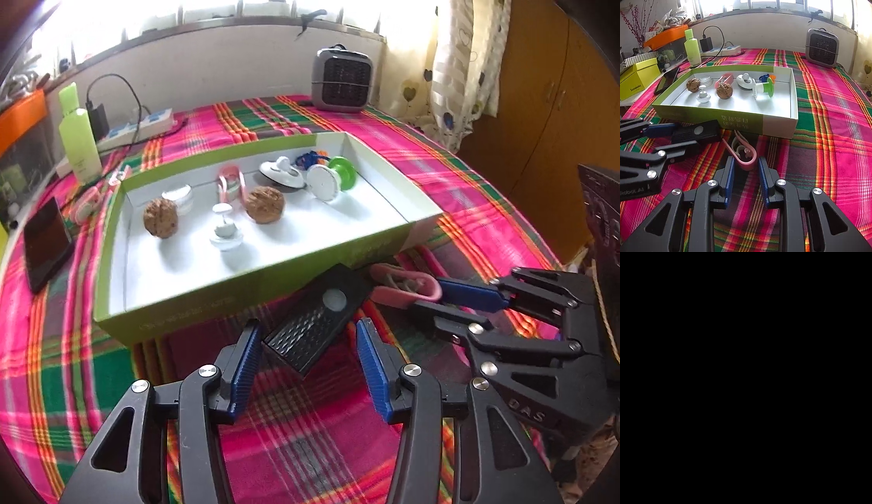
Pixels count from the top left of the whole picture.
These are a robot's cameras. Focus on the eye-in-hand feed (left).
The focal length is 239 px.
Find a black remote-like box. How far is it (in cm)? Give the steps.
Pixel: (318, 319)
Edges: (296, 301), (338, 334)
Apparent size = √((338 - 296)² + (334 - 301)²) = 53 px
Physical size ≈ 2.8 cm
Depth = focal length · physical size / apparent size = 239 · 2.8 / 53 = 12.6 cm
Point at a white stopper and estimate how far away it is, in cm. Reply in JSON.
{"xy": [224, 233], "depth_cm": 15.1}
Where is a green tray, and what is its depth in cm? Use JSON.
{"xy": [240, 287], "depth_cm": 11.7}
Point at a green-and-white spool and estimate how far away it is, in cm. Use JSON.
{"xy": [329, 180], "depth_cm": 18.6}
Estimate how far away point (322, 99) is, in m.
0.367
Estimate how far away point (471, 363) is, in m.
0.089
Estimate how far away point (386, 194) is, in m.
0.216
